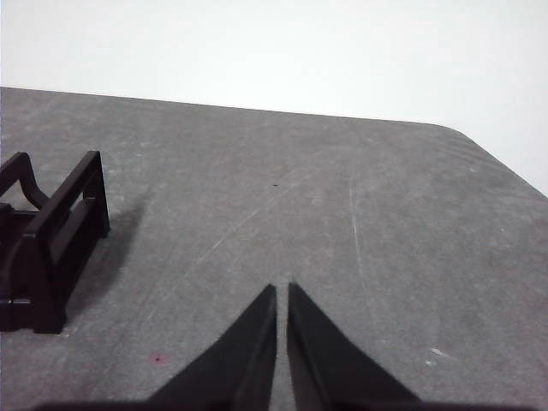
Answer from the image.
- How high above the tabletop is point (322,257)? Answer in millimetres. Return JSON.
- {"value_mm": 0}
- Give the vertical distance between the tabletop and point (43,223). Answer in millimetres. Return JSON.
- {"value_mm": 76}
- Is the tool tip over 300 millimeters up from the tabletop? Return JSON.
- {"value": false}
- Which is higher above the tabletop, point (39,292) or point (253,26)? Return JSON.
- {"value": "point (253,26)"}
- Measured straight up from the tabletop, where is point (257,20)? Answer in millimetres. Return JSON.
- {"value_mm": 148}
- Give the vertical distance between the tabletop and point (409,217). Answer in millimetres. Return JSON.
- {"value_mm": 0}
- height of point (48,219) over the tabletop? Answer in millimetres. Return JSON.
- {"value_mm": 76}
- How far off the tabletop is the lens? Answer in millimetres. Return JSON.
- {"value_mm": 217}
